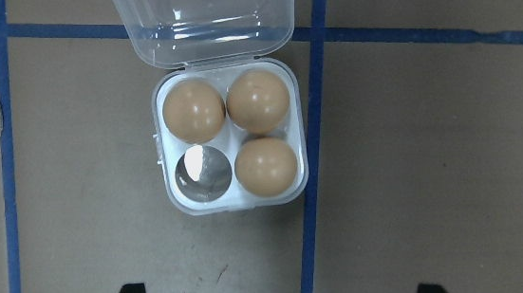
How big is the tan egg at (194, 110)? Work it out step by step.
Real size ≈ 4.2 cm
Opposite edges: (194, 80), (194, 142)
Apparent size = 142 - 80 = 62 px
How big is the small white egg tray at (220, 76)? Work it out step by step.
Real size ≈ 10.4 cm
Opposite edges: (157, 146), (303, 127)
Apparent size = sqrt((303 - 157)^2 + (146 - 127)^2) = 147 px
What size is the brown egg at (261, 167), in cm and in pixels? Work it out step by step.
Real size ≈ 4.1 cm
Opposite edges: (234, 167), (296, 167)
Apparent size = 296 - 234 = 62 px
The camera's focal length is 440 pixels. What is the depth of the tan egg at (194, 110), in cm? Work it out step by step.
Distance = focal length * real size / apparent size = 440 * 4.2 / 62 = 29.8 cm
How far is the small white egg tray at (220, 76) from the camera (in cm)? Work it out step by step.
Distance = focal length * real size / apparent size = 440 * 10.4 / 147 = 31.1 cm
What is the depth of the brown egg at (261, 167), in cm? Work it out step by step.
Distance = focal length * real size / apparent size = 440 * 4.1 / 62 = 29.1 cm
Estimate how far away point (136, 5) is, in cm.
32.5
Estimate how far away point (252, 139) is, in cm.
31.1
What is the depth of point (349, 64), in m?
0.332
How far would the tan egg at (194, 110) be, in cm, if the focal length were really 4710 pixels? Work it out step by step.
Distance = focal length * real size / apparent size = 4710 * 4.2 / 62 = 319.1 cm
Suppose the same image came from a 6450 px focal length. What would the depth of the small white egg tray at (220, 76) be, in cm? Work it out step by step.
Distance = focal length * real size / apparent size = 6450 * 10.4 / 147 = 456.3 cm
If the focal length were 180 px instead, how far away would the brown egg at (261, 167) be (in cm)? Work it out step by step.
Distance = focal length * real size / apparent size = 180 * 4.1 / 62 = 11.9 cm
